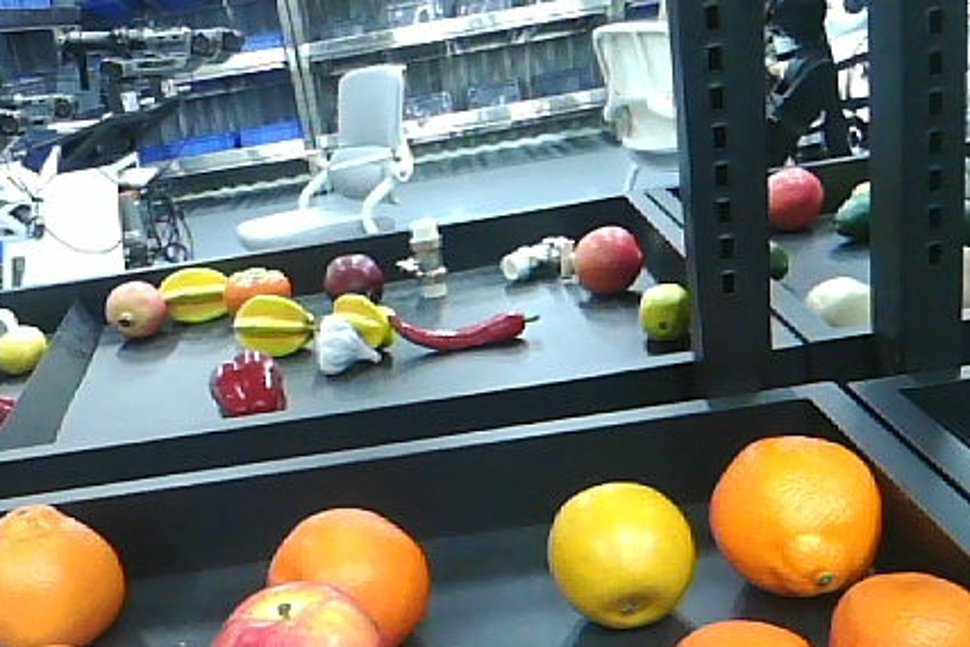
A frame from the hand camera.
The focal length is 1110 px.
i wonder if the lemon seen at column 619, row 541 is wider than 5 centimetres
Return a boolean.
True
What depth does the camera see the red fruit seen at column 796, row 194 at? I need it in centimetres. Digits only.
145.2
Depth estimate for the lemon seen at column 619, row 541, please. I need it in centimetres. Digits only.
63.5
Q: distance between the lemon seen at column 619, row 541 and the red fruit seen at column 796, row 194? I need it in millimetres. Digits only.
981
